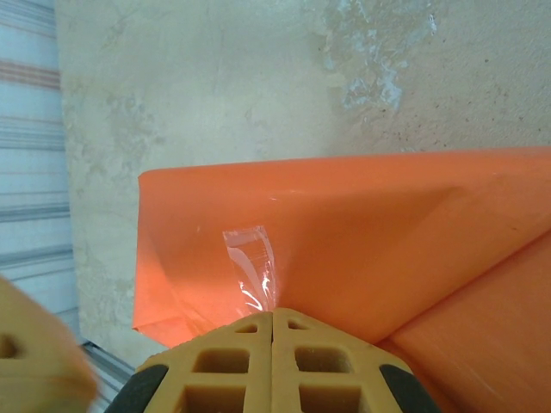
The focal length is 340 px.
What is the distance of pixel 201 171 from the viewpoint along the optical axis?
11.3 cm

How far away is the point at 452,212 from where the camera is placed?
0.064 metres

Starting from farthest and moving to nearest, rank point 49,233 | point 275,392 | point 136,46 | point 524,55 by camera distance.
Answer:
point 49,233, point 136,46, point 524,55, point 275,392

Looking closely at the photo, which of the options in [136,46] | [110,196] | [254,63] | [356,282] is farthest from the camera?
[110,196]

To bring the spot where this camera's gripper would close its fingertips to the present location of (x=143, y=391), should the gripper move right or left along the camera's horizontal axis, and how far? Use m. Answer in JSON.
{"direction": "left", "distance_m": 0.022}

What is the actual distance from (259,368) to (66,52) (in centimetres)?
62.0

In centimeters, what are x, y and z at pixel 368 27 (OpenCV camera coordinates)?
(6.3, -11.7, 22.4)

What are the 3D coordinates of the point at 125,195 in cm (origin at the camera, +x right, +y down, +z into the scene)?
(-19.3, -1.1, 44.1)

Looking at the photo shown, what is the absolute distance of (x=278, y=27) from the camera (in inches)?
10.59

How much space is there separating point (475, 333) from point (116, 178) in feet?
1.526

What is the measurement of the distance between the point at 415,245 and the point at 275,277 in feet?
0.125

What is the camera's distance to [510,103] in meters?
0.179

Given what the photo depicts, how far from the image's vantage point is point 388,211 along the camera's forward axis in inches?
2.81

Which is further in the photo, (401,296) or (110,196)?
(110,196)

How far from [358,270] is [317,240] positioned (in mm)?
12

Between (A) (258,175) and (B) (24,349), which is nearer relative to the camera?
(B) (24,349)

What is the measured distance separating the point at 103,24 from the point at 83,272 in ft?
1.232

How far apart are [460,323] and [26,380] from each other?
82 millimetres

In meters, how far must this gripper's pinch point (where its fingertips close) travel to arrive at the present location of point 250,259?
0.020

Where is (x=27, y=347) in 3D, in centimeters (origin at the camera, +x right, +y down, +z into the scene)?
(-4.8, 2.8, 6.6)

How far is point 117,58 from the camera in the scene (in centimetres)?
42.9

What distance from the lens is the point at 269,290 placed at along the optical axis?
0.093m

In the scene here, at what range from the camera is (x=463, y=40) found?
0.190 metres

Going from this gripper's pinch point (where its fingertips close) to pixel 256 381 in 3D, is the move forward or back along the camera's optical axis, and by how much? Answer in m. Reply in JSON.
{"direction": "back", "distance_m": 0.035}

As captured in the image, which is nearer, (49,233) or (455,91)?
(455,91)

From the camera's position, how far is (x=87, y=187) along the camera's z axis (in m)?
0.512

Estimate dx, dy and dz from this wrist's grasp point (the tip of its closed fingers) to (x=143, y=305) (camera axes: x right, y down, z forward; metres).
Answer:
(-0.055, 0.008, 0.047)
